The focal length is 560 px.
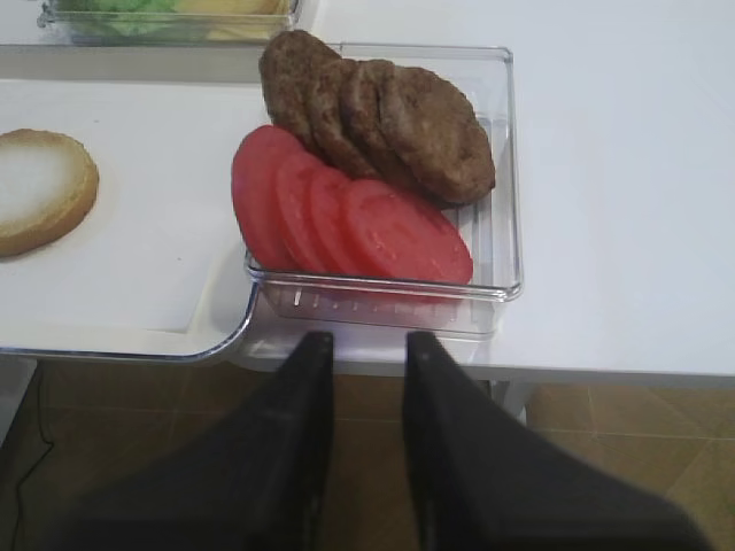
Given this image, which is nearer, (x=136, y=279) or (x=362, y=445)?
(x=136, y=279)

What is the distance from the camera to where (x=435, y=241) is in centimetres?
31.0

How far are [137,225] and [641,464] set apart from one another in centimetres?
99.5

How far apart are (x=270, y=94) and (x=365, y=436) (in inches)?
35.42

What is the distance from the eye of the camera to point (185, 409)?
43.49 inches

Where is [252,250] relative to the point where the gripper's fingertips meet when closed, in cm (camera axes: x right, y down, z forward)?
(-5.6, -2.9, 14.4)

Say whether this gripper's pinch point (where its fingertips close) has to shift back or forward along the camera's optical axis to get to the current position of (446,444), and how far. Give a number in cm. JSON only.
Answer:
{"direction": "back", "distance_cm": 4.9}

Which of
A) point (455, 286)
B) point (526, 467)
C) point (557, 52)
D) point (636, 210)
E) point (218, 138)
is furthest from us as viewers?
point (557, 52)

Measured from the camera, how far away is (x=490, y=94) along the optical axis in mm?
413

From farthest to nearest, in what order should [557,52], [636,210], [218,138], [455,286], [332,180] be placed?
[557,52] > [218,138] > [636,210] > [332,180] > [455,286]

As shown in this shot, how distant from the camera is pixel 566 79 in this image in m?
0.422

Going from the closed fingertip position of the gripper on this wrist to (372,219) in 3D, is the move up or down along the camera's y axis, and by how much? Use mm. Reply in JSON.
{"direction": "up", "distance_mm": 45}

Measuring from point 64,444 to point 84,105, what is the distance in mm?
884

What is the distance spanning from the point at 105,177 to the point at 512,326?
279mm

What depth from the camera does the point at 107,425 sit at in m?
1.091

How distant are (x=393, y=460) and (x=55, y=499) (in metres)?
0.614

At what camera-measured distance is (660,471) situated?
1.005 metres

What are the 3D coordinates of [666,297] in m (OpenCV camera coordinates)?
(0.162, 0.022, 0.309)

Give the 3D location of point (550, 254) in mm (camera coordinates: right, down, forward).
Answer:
(105, -2, 328)

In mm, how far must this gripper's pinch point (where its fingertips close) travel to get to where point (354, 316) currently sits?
174

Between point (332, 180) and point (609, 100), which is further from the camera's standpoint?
point (609, 100)

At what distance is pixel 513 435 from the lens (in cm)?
7.6

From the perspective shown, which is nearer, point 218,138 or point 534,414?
point 218,138

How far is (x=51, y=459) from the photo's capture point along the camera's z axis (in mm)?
1059

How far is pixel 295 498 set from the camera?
0.235ft

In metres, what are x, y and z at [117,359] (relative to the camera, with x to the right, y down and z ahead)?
(-0.122, 0.049, 0.272)

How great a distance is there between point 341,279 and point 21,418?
1127mm
